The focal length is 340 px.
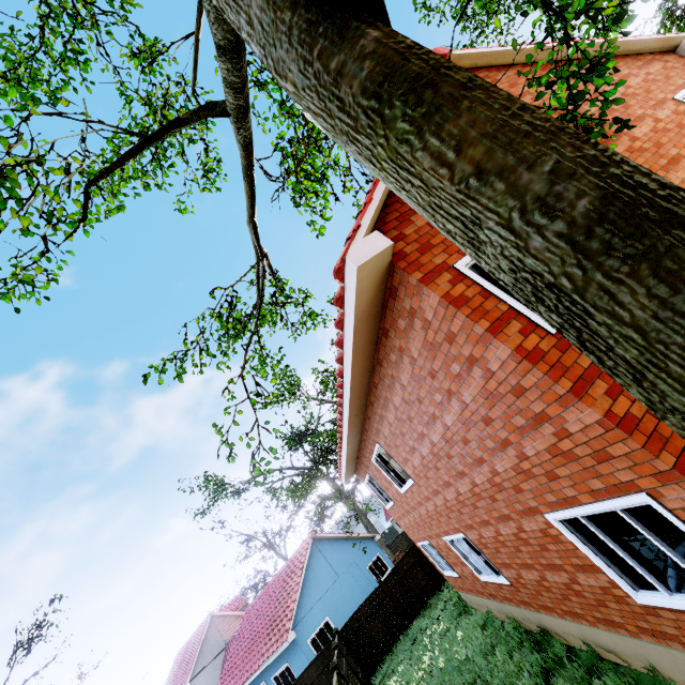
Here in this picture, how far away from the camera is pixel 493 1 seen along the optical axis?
44.7ft

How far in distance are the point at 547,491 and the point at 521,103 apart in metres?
5.03

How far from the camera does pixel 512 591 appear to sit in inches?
324

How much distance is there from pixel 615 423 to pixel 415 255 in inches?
110

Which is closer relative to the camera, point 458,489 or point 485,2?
point 458,489

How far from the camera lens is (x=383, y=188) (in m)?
4.74

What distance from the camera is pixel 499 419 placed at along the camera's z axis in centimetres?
460

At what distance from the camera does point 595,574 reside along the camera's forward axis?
498 cm

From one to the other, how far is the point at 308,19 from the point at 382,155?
762mm

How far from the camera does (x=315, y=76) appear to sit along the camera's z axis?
5.29 feet

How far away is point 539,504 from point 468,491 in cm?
188

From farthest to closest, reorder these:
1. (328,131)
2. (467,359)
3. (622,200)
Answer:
(467,359) → (328,131) → (622,200)

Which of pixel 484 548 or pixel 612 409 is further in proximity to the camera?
pixel 484 548

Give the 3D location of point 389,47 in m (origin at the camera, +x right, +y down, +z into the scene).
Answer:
(0.19, -1.21, 1.41)

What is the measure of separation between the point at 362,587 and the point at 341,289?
2561 centimetres

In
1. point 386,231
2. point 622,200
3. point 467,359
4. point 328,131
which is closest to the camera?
point 622,200

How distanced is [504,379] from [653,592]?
3359mm

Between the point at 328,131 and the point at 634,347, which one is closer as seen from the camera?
the point at 634,347

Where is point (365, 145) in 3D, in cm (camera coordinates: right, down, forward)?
(10, -90, 155)

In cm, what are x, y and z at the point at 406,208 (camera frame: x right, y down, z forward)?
(93, -196, 499)

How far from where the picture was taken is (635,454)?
10.7 ft

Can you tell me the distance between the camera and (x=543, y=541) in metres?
5.62

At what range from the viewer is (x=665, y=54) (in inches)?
320
